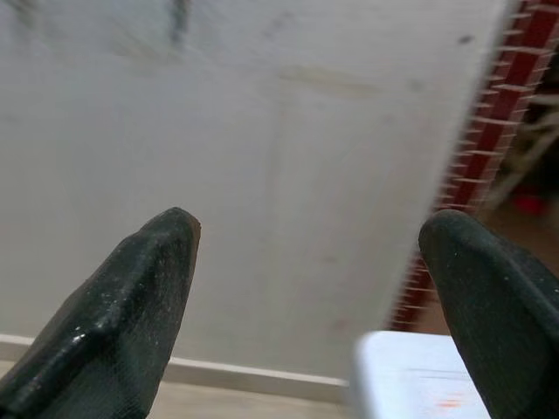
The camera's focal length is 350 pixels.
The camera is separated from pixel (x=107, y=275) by 6.4 centimetres.
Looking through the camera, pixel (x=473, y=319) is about 7.6 centimetres away.
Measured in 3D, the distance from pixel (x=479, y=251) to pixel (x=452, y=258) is 1.1 centimetres.
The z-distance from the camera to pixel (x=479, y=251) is 7.6 centimetres.
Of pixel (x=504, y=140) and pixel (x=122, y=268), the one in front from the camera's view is pixel (x=122, y=268).
